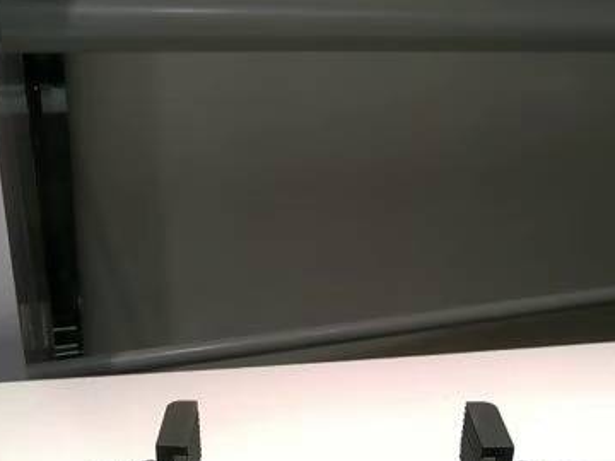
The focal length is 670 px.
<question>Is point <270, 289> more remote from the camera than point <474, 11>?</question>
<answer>Yep</answer>
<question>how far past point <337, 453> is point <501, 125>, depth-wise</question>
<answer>609 mm farther.</answer>
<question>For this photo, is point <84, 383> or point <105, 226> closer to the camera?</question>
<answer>Closer: point <84, 383></answer>
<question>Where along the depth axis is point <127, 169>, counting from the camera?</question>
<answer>846 mm, roughly.</answer>
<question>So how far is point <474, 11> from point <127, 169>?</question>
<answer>~453 mm</answer>
